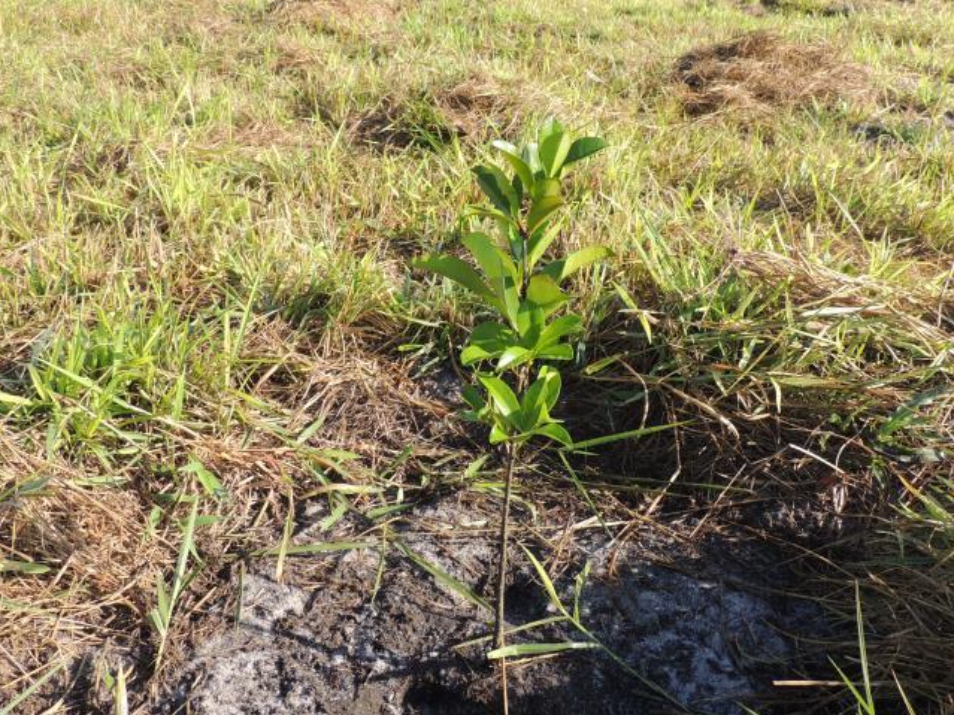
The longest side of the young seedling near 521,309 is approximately 20.5 inches.
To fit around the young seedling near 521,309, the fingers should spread 5.9 inches.
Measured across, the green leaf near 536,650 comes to 0.4 inches.
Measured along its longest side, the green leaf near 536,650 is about 4.1 inches.
